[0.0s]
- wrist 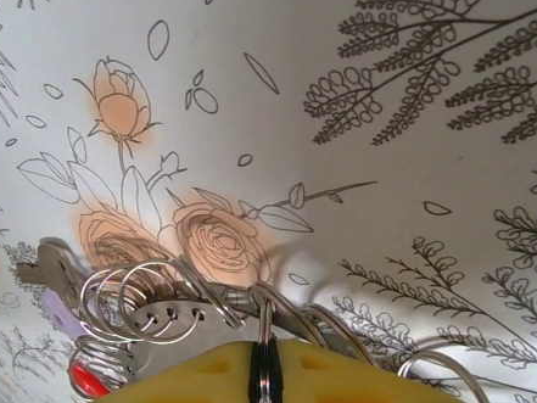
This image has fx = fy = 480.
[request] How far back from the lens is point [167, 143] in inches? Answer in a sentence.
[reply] The distance from the camera to point [167, 143] comes out to 4.0 in.
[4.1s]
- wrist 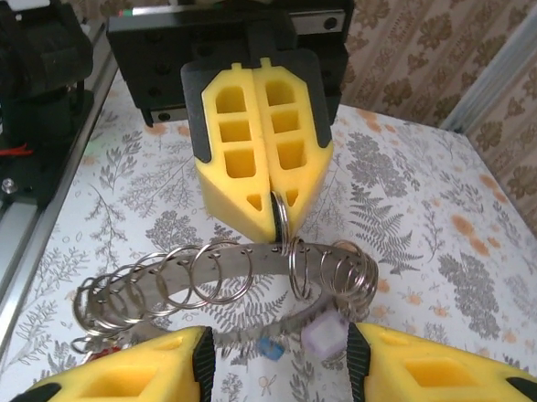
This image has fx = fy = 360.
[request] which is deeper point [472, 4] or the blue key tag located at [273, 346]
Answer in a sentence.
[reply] Measured from the camera, the farther of point [472, 4] and the blue key tag located at [273, 346] is point [472, 4].
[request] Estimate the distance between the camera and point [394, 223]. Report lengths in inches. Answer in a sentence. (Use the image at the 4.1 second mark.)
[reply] The camera sees point [394, 223] at a depth of 19.9 in.
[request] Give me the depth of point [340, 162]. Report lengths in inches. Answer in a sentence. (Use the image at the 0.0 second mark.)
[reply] The image puts point [340, 162] at a depth of 3.2 in.
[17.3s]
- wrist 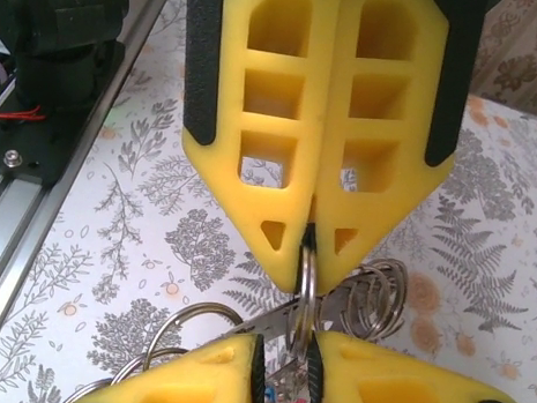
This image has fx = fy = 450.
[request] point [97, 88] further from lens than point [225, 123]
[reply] Yep.
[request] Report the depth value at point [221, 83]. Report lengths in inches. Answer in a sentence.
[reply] The distance between the lens and point [221, 83] is 3.1 in.
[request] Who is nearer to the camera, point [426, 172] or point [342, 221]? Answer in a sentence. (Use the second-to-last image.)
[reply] Weighing point [426, 172] against point [342, 221] for camera distance, the nearer is point [342, 221].
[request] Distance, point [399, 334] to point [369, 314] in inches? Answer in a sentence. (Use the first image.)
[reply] As the crow flies, point [399, 334] to point [369, 314] is 0.3 in.
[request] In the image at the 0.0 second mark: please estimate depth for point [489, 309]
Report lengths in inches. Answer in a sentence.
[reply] As far as I can tell, point [489, 309] is 3.3 in from the camera.
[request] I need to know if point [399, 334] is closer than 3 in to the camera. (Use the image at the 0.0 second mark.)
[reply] Nope.
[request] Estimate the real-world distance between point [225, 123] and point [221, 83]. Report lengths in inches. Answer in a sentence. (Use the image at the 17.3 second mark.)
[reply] Taking depth into account, point [225, 123] and point [221, 83] are 0.3 in apart.
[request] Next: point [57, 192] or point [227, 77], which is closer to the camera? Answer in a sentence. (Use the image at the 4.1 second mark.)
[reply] Of point [57, 192] and point [227, 77], the camera is closer to point [227, 77].
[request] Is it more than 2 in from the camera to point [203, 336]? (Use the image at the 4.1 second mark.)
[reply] Yep.
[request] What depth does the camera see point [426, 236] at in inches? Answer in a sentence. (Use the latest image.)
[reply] From the lens, point [426, 236] is about 18.0 in away.
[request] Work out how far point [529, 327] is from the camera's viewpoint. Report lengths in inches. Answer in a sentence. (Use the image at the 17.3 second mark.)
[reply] From the lens, point [529, 327] is about 16.8 in away.
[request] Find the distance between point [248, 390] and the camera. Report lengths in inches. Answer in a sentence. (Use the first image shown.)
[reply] Point [248, 390] lies at roughly 2.8 in from the camera.
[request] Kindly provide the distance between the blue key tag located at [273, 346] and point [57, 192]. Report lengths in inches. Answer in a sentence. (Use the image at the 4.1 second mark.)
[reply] The distance from the blue key tag located at [273, 346] to point [57, 192] is 10.8 in.
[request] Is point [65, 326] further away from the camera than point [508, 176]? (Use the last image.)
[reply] Nope.
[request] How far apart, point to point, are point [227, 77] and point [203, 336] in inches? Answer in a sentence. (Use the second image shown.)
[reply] The direct distance between point [227, 77] and point [203, 336] works out to 3.6 in.
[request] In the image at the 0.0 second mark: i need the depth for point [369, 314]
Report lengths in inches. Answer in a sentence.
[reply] From the lens, point [369, 314] is about 3.9 in away.
